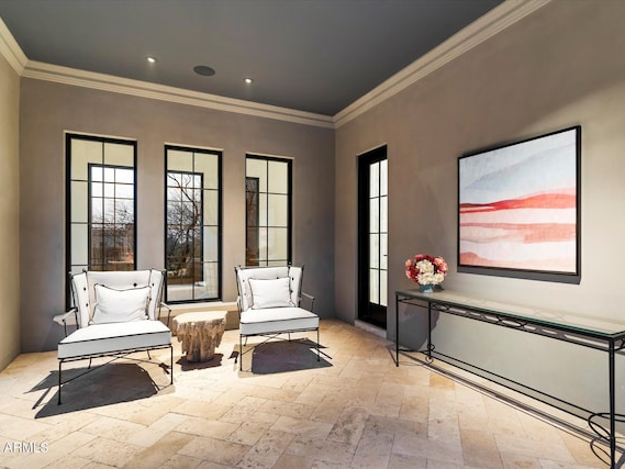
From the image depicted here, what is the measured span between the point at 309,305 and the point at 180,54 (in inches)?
147

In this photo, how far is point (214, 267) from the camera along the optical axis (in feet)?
16.1

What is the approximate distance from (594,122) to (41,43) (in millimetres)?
4883

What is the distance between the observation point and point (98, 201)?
4418 millimetres

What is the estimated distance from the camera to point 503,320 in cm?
273

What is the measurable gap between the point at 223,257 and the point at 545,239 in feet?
12.4

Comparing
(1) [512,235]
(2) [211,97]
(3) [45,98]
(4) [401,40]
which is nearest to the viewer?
(1) [512,235]

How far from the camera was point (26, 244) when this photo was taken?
397cm

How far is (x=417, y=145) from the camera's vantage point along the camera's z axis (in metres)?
3.88

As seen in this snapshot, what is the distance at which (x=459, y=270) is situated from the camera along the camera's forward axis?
10.9 feet

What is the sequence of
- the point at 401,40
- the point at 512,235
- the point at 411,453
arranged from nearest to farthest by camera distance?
the point at 411,453
the point at 512,235
the point at 401,40

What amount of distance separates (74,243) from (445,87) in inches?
181

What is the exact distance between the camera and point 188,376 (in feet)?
10.9

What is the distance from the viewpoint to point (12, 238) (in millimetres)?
3755

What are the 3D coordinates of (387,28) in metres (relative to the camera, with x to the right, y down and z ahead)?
(0.68, -1.88, 3.16)

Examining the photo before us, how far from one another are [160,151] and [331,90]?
2.34m

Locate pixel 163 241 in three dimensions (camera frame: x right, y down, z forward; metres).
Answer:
(-1.93, 0.08, 4.56)

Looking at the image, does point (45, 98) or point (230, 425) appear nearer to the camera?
point (230, 425)

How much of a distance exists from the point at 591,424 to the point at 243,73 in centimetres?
451

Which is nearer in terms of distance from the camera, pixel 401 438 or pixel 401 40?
pixel 401 438

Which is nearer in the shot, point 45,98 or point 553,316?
point 553,316

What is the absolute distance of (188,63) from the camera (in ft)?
12.7

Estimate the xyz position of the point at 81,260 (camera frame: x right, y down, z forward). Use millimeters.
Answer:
(-2821, 322, 4348)
